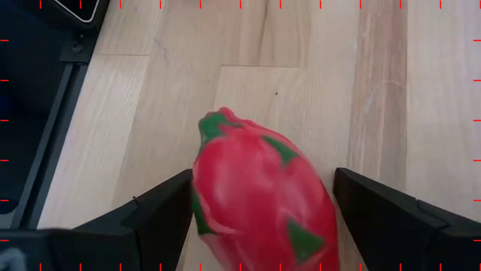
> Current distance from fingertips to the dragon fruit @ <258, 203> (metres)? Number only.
0.038
